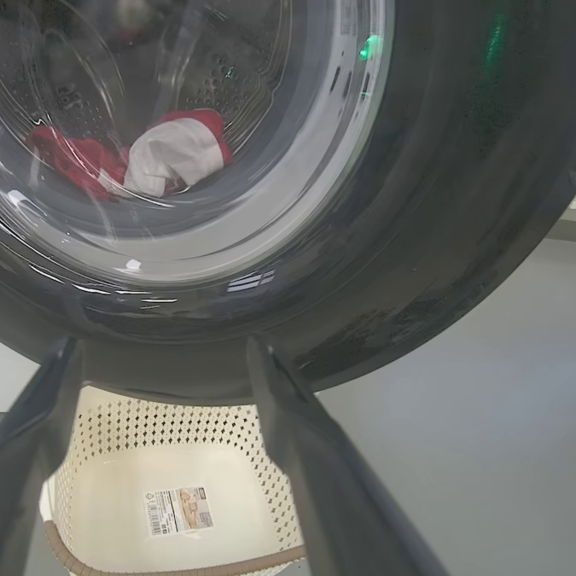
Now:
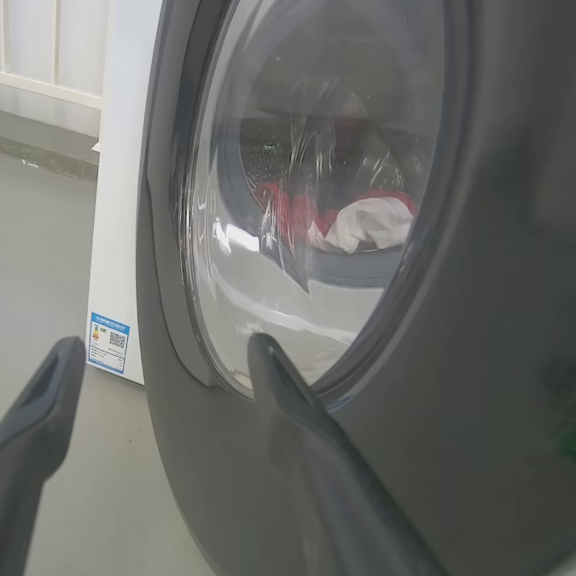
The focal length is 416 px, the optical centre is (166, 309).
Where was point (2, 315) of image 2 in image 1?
out of view
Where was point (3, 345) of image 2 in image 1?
out of view
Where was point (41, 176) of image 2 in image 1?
out of view
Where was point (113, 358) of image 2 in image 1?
out of view
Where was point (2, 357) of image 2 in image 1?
out of view
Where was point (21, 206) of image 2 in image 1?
out of view
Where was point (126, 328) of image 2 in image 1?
out of view
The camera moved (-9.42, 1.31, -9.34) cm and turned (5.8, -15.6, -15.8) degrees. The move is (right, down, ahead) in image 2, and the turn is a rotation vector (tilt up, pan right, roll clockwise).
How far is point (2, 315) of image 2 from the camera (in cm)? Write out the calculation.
In image 1: out of view, so can't triangulate
Depth by eye ~ 72.8 cm
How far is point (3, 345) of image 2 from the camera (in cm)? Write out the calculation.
In image 1: out of view, so can't triangulate
Depth by eye ~ 67.9 cm
